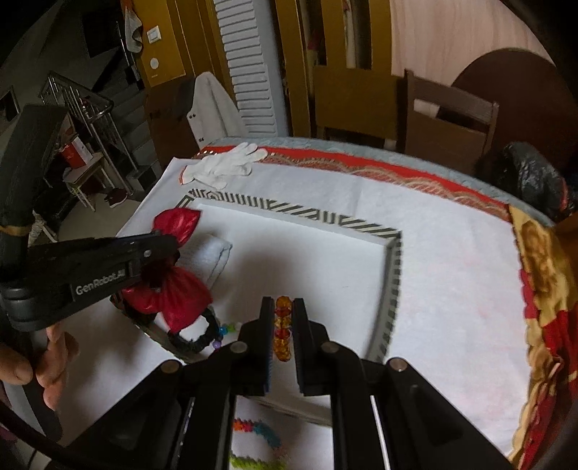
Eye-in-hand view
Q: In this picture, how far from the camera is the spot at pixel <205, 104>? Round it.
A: 30 in
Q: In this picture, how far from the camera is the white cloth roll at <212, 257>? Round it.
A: 11 in
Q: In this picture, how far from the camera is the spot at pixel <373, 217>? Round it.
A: 12 in
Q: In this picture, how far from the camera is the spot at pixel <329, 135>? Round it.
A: 33 in
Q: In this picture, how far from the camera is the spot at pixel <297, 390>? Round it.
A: 7 in
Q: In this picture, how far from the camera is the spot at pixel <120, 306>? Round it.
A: 9 in
